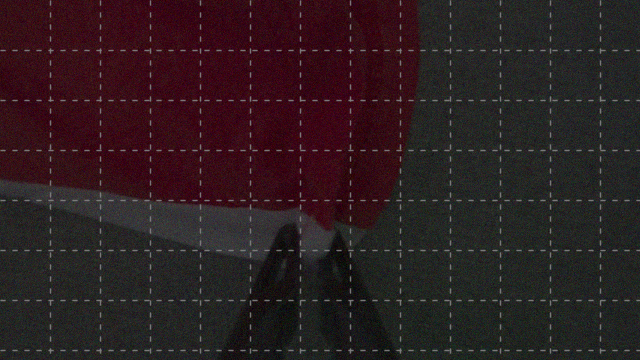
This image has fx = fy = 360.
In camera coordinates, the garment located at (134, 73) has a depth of 0.107 m.
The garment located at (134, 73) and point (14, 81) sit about 0.041 m from each other.
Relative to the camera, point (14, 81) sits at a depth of 0.109 m.
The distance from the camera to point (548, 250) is 0.095 m.
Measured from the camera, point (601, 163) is 0.096 m away.
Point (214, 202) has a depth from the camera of 0.104 m.
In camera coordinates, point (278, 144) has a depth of 0.103 m.
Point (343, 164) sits 0.095 m from the camera.
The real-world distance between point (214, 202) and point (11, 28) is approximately 0.088 m.
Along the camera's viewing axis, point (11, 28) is 0.111 m out.
